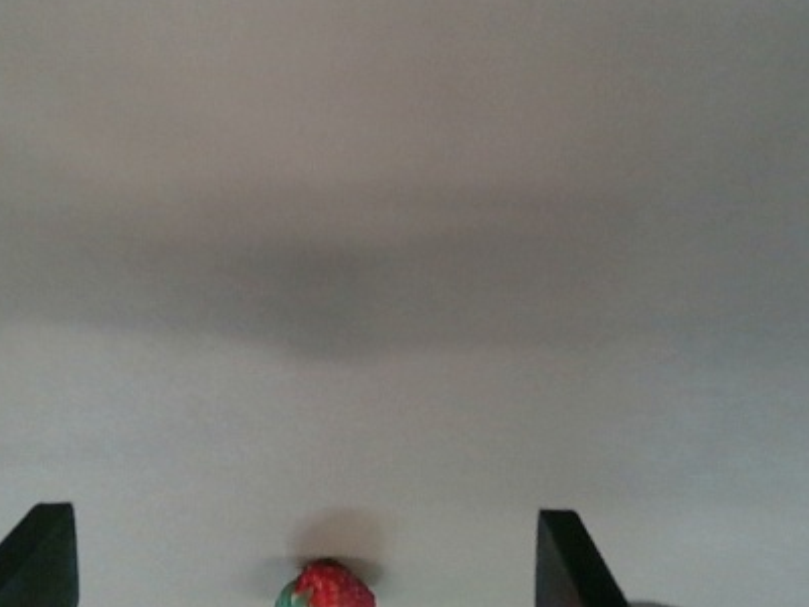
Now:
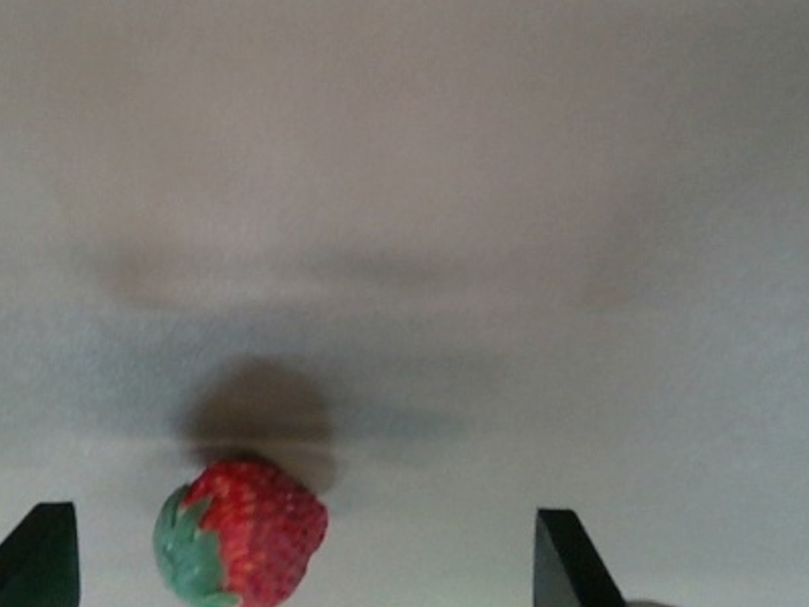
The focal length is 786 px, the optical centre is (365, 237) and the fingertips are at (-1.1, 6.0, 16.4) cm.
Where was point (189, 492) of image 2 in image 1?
[296, 586]
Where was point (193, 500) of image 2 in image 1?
[300, 590]
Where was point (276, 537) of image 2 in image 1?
out of view
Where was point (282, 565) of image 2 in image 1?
out of view
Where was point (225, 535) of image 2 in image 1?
out of view
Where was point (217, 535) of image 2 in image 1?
out of view
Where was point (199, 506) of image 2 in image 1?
[305, 593]
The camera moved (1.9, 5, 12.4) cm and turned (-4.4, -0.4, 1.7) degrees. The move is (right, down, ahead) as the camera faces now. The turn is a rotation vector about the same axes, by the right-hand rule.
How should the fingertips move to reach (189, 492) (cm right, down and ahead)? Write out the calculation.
Match in image 1: (296, 586)
Lens distortion: small
Without the rotation = (296, 586) rotated by (4.4, 0.4, -1.7) degrees = (313, 518)
Shift in x = 313 - 189 = 124 px
Pixels from centre = 313 - 365 = -52 px
Depth = (focal length * move right - pixels from centre * move ahead) / shift = (786 * 1.9 - (-52) * 12.4) / 124 = (1493.4 - (-644.8)) / 124 = 2138.2 / 124 = 17.2 cm
Right of the camera = (x - centre x) * depth / focal length = (189 - 365) * 17.2 / 786 = -3.9 cm
Down from the camera = (y - centre y) * depth / focal length = (492 - 237) * 17.2 / 786 = 5.6 cm
Offset = (right, down, depth) - fingertips = (-3.9, 5.6, 17.2) - (-1.1, 6.0, 16.4) = (-2.8, -0.4, 0.8) cm
Between the fingers? maybe
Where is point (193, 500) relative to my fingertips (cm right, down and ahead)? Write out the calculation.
Match in image 1: (300, 590)
Lens distortion: small
Without the rotation = (300, 590) rotated by (4.4, 0.4, -1.7) degrees = (317, 521)
Shift in x = 317 - 193 = 124 px
Pixels from centre = 317 - 365 = -48 px
Depth = (focal length * move right - pixels from centre * move ahead) / shift = (786 * 1.9 - (-48) * 12.4) / 124 = (1493.4 - (-595.2)) / 124 = 2088.6 / 124 = 16.8 cm
Right of the camera = (x - centre x) * depth / focal length = (193 - 365) * 16.8 / 786 = -3.7 cm
Down from the camera = (y - centre y) * depth / focal length = (500 - 237) * 16.8 / 786 = 5.6 cm
Offset = (right, down, depth) - fingertips = (-3.7, 5.6, 16.8) - (-1.1, 6.0, 16.4) = (-2.6, -0.4, 0.4) cm
Between the fingers? maybe
